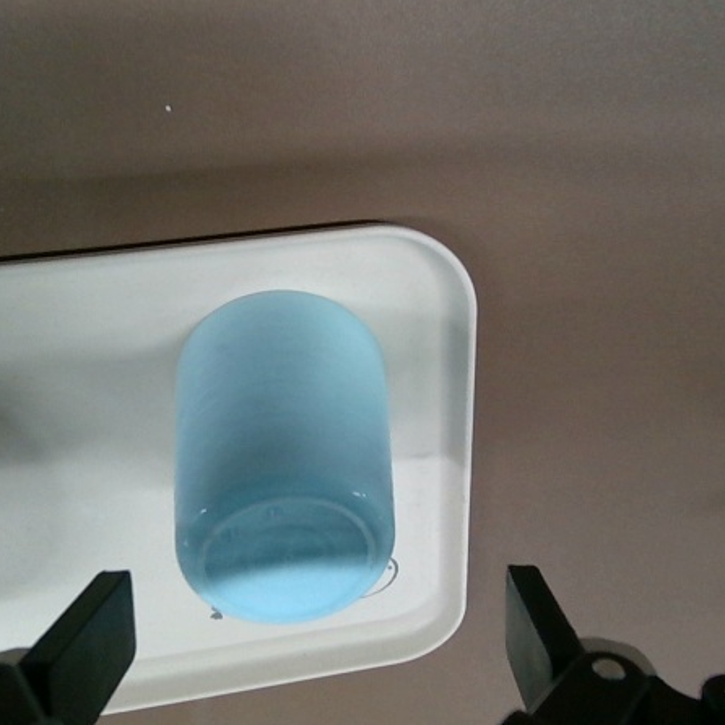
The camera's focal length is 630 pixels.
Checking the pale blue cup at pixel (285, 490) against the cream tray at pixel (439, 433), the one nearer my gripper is the pale blue cup.
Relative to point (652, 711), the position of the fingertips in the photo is higher.
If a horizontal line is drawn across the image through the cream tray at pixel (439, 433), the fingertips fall below it.
